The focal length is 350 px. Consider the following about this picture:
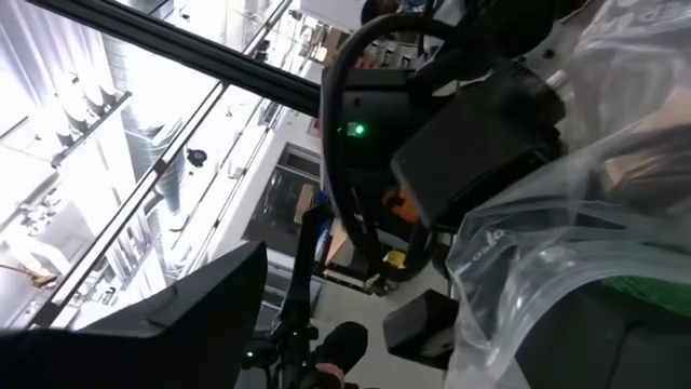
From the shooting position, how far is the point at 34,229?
272.9 cm

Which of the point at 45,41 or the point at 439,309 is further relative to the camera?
the point at 45,41

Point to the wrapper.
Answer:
(561, 249)

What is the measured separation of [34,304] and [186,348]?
388.7cm

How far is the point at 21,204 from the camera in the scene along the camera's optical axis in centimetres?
257.6

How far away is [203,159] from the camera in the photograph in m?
3.935

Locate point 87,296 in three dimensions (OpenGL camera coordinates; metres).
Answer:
(-2.369, -0.959, -3.219)

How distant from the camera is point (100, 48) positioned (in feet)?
9.190

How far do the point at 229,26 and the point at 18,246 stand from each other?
9.152 feet

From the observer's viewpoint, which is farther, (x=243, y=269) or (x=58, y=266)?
(x=58, y=266)

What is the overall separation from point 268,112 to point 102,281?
2424mm

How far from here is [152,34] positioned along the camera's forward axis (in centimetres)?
65.7

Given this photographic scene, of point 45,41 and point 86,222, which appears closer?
point 45,41

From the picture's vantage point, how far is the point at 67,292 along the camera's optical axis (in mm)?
2981

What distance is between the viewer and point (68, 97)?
266.7 cm

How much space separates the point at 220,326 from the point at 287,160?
4.077 m

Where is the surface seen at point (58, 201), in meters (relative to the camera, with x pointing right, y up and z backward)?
(-2.335, -0.067, -2.846)

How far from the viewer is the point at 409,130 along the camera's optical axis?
176mm
